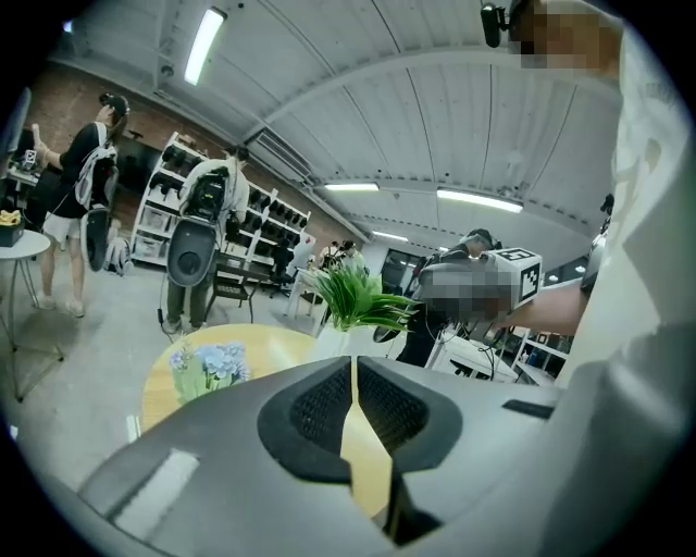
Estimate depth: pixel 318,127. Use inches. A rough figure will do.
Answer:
77 in
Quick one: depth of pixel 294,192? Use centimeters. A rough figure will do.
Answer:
370 cm
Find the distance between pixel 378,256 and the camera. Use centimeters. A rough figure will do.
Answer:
496 cm
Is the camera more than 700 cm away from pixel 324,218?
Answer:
no
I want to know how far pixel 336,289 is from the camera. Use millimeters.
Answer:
226 mm
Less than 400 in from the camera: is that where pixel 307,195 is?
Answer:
yes
